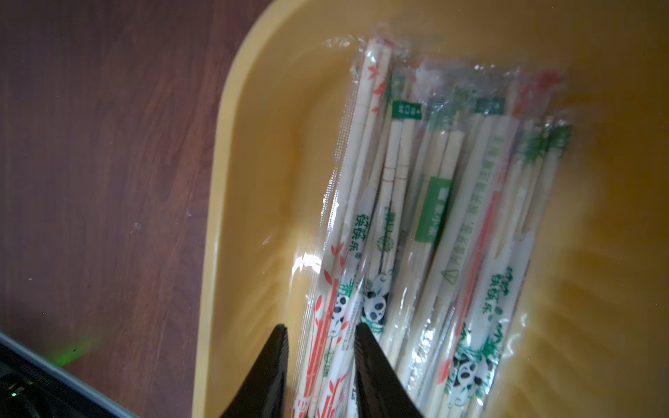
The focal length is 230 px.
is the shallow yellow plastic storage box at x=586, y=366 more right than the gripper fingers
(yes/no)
yes
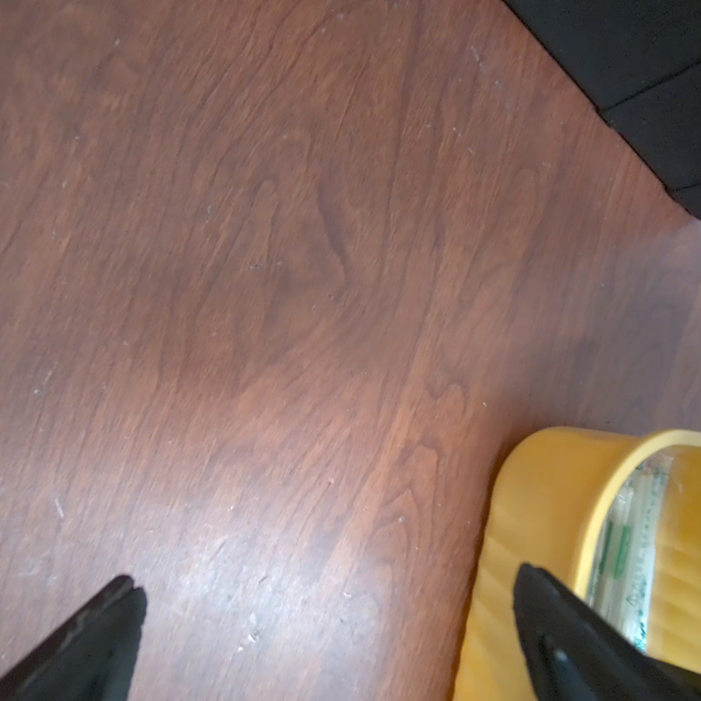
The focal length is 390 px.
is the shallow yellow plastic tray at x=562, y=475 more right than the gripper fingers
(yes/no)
yes
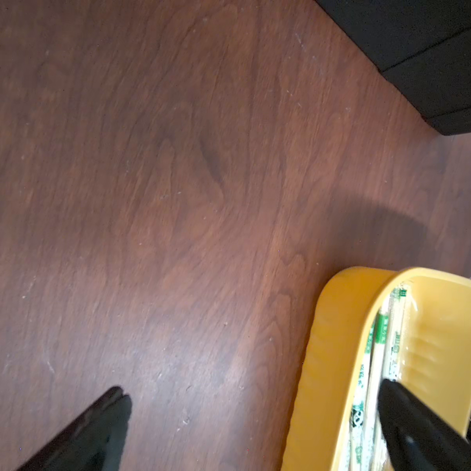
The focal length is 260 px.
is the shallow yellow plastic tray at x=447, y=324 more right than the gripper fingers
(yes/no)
yes
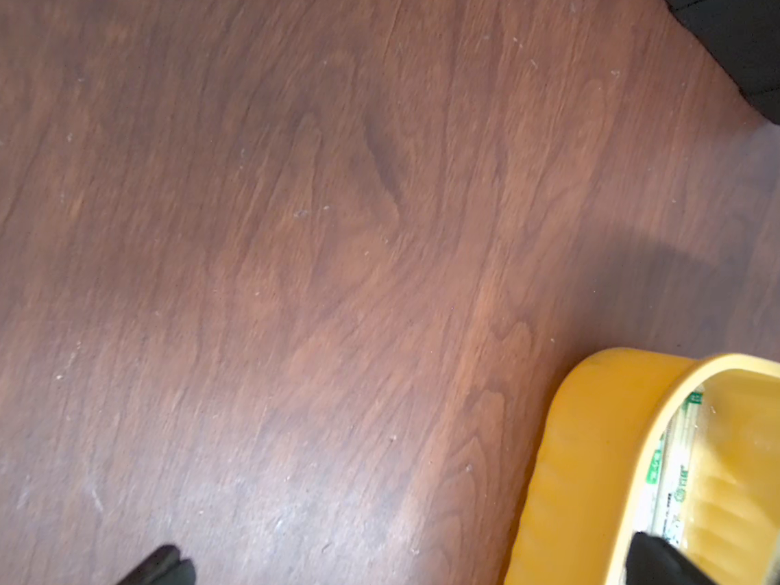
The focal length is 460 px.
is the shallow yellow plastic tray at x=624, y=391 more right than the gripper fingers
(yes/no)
yes
